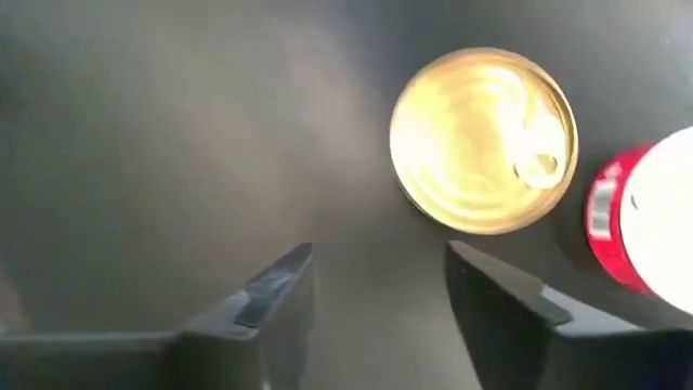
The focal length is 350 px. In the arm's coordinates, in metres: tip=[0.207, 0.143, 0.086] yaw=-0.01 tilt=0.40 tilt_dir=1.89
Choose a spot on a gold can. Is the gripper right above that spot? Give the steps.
Gold can: pixel (483, 138)
Where the gripper would land: (392, 231)
Gap right in the picture ≈ 0.045 m
Gap up in the picture ≈ 0.047 m
Picture right, in the arm's axes = (cos(yaw), sin(yaw)) = (cos(-0.01), sin(-0.01)) = (1.000, -0.010)
Picture up, in the arm's axes = (-sin(yaw), cos(yaw)) = (0.010, 1.000)
Move = gap right × picture right + gap up × picture up = 0.045 × (1.000, -0.010) + 0.047 × (0.010, 1.000) = (0.045, 0.047) m
New position = tip + move = (0.207, 0.143) + (0.045, 0.047) = (0.252, 0.190) m
Distance to move = √(0.045² + 0.047²) = 0.065 m
Lined up (within 0.02 m)? 0.065 ≥ 0.02, so no
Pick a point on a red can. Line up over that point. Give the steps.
Red can: pixel (644, 211)
Where the gripper would land: (392, 231)
Gap right in the picture ≈ 0.116 m
Gap up in the picture ≈ 0.012 m
Picture right, in the arm's axes = (cos(yaw), sin(yaw)) = (cos(-0.01), sin(-0.01)) = (1.000, -0.010)
Picture up, in the arm's axes = (-sin(yaw), cos(yaw)) = (0.010, 1.000)
Move = gap right × picture right + gap up × picture up = 0.116 × (1.000, -0.010) + 0.012 × (0.010, 1.000) = (0.116, 0.011) m
New position = tip + move = (0.207, 0.143) + (0.116, 0.011) = (0.323, 0.154) m
Distance to move = √(0.116² + 0.011²) = 0.117 m
Lined up to begin with (within 0.02 m)? 0.117 ≥ 0.02, so no
